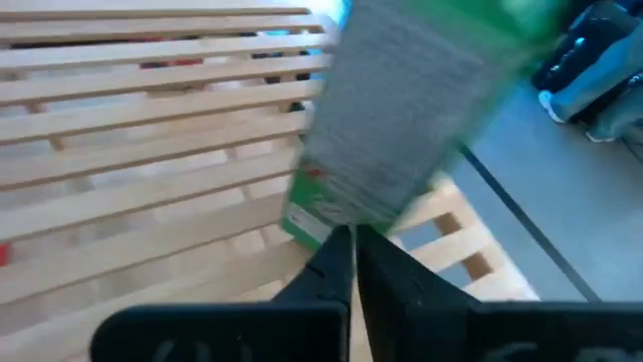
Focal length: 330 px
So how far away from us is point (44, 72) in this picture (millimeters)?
189
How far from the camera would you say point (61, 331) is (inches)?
4.6
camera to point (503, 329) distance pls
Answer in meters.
0.035
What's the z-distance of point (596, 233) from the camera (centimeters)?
171.2
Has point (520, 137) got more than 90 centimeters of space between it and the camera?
yes
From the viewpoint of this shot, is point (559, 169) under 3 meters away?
yes
